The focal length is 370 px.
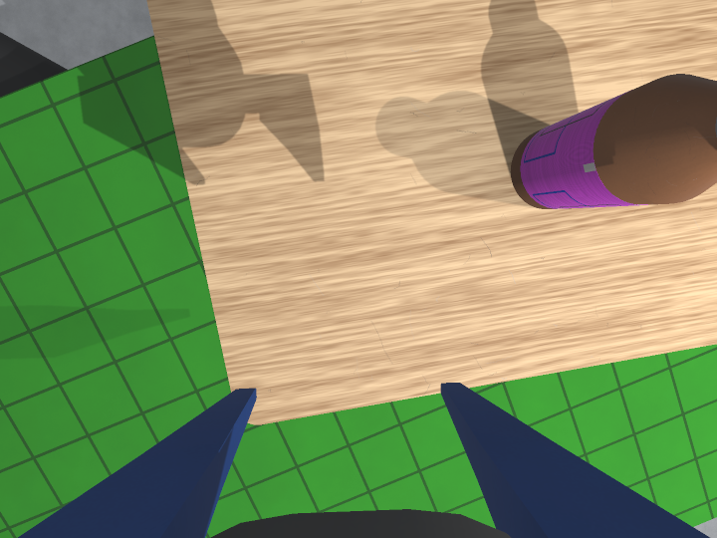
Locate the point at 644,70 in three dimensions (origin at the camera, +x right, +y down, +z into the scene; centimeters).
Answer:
(21.0, -14.5, 27.3)

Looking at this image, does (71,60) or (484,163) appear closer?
(484,163)

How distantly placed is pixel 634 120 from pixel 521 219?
119mm

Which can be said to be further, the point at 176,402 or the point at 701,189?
the point at 176,402

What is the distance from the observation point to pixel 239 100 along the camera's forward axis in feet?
0.850

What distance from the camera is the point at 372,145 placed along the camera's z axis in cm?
26.9

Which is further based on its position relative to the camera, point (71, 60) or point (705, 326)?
point (71, 60)

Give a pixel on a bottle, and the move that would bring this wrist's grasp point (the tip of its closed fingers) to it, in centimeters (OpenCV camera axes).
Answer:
[625,149], offset (12.6, -9.9, 3.4)

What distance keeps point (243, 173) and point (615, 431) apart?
36.4 cm

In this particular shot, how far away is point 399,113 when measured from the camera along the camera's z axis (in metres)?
0.267

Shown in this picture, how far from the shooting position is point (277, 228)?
272 millimetres

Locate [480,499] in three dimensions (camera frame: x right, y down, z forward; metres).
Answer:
(0.102, 0.193, 0.313)

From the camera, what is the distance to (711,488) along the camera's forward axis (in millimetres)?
326

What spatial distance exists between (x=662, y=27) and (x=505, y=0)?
118 millimetres

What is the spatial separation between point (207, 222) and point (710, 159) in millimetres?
277

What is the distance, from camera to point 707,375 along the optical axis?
31.1 centimetres

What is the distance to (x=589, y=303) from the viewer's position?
295 mm

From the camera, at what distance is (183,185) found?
26.5cm
